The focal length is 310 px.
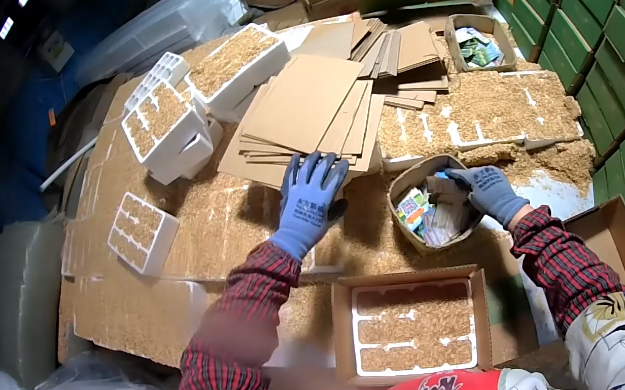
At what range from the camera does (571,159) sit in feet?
1.91

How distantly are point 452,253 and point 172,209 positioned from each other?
0.79 m

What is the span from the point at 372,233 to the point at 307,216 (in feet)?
0.95

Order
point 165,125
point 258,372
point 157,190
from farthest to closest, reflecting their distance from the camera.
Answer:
point 157,190 → point 165,125 → point 258,372

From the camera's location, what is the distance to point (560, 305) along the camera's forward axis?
12.08 inches

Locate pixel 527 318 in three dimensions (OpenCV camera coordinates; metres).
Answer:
(0.468, 0.275, 0.530)

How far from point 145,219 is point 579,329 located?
980 millimetres

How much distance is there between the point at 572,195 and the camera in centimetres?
58.6

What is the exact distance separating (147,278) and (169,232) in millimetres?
162

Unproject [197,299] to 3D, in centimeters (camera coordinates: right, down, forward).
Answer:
(-31.4, 26.3, 74.9)

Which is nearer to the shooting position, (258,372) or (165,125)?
(258,372)

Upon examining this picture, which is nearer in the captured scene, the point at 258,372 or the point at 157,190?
the point at 258,372

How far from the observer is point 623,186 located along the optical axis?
0.41 meters

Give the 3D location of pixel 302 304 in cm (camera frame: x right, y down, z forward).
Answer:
(-2.9, 25.9, 70.9)

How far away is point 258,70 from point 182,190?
410 mm

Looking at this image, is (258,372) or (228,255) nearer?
(258,372)

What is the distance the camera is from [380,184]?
75.1 centimetres

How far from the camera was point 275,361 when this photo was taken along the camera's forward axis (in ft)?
2.30

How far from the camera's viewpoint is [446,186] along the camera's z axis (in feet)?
1.90

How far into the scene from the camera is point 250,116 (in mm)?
672

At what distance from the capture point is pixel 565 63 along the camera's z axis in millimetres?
565

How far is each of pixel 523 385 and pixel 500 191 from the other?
0.33 m

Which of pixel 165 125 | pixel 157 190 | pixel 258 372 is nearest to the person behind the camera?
pixel 258 372
